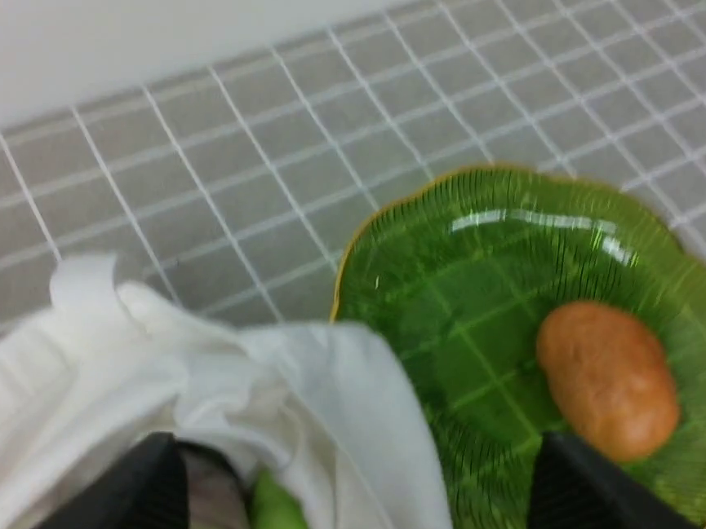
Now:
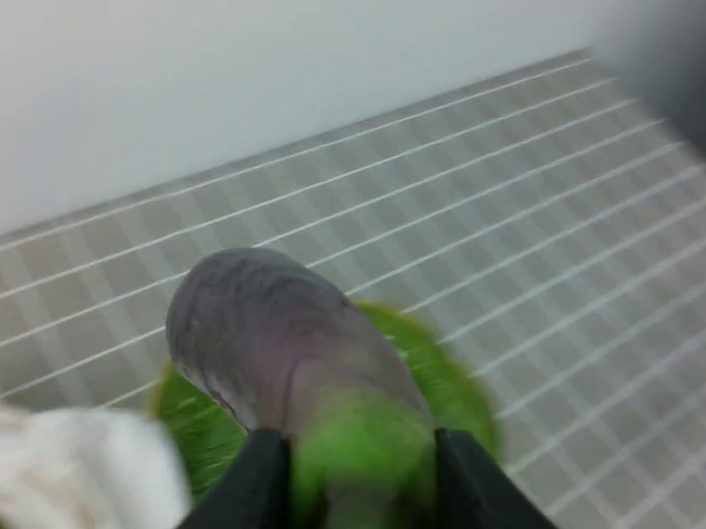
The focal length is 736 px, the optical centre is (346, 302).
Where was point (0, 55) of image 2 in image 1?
out of view
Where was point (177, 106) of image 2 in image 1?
out of view
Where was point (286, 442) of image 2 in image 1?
on the gripper
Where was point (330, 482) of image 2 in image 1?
moved
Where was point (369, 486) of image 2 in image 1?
moved
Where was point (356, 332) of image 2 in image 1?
moved
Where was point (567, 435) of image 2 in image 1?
out of view
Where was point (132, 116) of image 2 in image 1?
out of view
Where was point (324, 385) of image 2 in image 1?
moved
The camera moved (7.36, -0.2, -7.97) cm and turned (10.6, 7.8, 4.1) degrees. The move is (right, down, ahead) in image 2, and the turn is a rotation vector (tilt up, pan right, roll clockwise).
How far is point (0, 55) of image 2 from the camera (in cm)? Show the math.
Same point in image 1: out of view, so can't triangulate
Estimated depth ≈ 45.2 cm
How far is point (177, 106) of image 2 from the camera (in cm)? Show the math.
Same point in image 1: out of view, so can't triangulate
Estimated depth ≈ 58.3 cm
